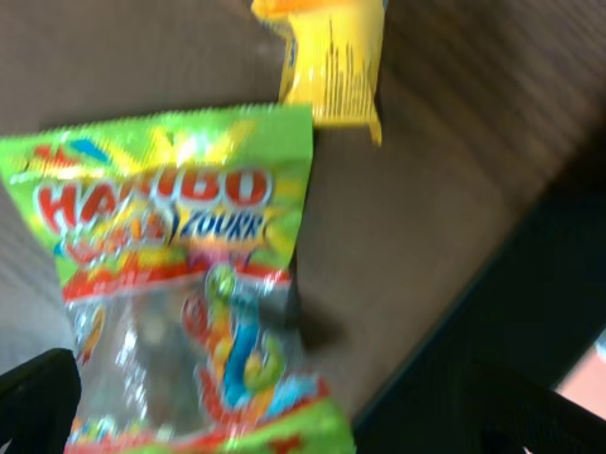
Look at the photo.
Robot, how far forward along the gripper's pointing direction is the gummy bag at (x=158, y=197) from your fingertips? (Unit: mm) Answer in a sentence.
Measured along the approach axis, the fingertips are short of the gummy bag at (x=158, y=197) by 98 millimeters.
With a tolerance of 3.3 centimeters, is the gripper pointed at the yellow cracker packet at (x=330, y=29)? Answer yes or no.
No.
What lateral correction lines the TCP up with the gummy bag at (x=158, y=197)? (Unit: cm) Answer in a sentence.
The horizontal offset in the image from the tool tip to the gummy bag at (x=158, y=197) is 4.6 centimeters left.
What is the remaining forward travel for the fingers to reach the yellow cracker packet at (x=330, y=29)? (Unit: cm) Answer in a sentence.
Depth-wise, along the approach, the yellow cracker packet at (x=330, y=29) lies in front of the fingers by 11.6 centimeters.
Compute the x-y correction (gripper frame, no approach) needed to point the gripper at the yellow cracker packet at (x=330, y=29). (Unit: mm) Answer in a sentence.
Aligning the claw with the yellow cracker packet at (x=330, y=29) in the tool frame takes 28 millimeters right and 71 millimeters up.
